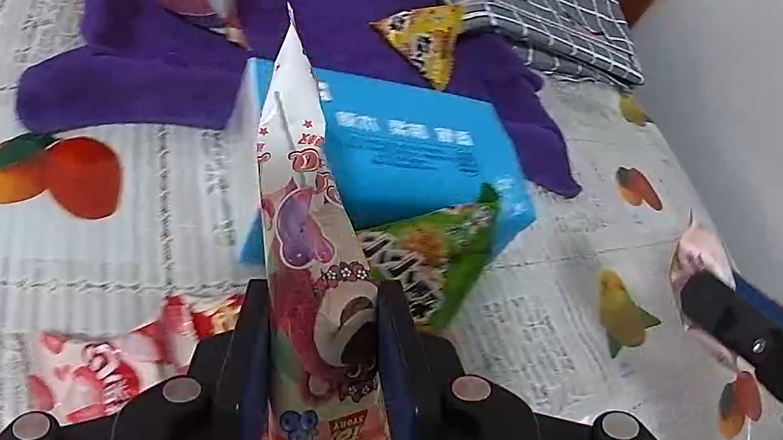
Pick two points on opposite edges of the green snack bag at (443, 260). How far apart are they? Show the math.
True size ~ 4.3 cm
Opposite edges: (426, 213), (460, 307)
Size in the image = sqrt((460 - 426)**2 + (307 - 213)**2) = 100 px
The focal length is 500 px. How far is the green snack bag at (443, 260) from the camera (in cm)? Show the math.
Depth = focal length * true size / size in the image = 500 * 4.3 / 100 = 21.5 cm
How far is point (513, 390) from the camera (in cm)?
23.9
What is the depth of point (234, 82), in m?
0.266
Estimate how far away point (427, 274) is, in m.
0.199
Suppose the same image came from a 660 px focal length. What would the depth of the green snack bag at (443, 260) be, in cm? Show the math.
Depth = focal length * true size / size in the image = 660 * 4.3 / 100 = 28.4 cm
